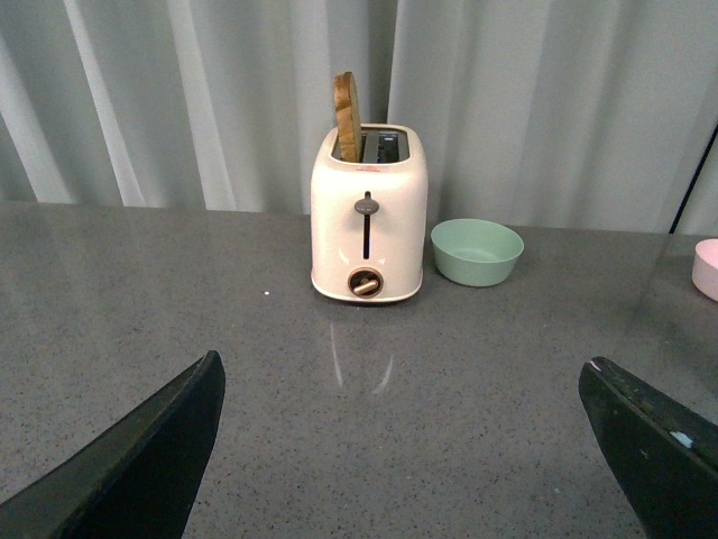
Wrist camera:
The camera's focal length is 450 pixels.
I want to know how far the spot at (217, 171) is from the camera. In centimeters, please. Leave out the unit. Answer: 72.5
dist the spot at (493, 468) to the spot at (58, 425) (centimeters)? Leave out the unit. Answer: 36.8
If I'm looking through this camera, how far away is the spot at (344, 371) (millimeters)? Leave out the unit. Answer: 444
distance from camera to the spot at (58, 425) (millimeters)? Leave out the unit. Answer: 384
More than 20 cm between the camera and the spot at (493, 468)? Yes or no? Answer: Yes.
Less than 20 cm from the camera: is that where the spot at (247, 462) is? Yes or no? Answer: No.
